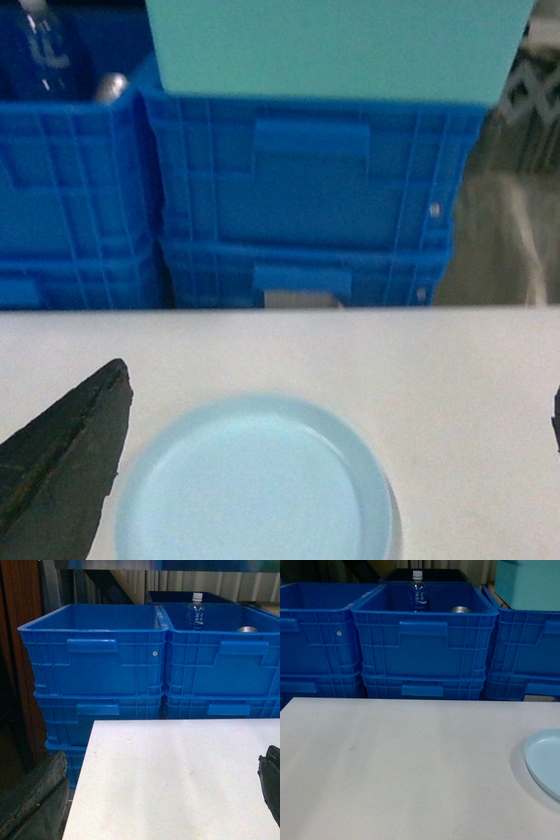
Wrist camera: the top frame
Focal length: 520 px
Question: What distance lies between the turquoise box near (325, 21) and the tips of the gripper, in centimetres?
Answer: 37.5 cm

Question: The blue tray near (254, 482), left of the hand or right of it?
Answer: Left

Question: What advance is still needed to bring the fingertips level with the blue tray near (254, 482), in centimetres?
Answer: 16.7 cm

